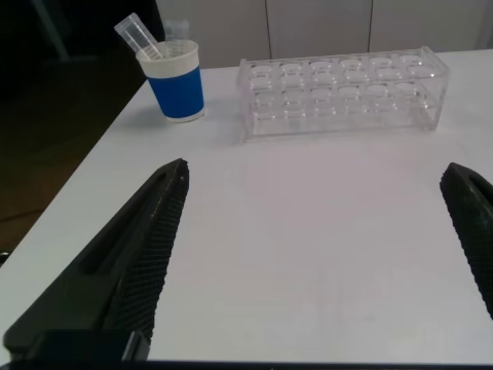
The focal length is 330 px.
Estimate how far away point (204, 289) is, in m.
0.26
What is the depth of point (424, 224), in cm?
29.2
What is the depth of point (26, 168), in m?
1.79
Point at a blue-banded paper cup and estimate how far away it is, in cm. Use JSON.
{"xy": [172, 73], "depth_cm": 40.8}
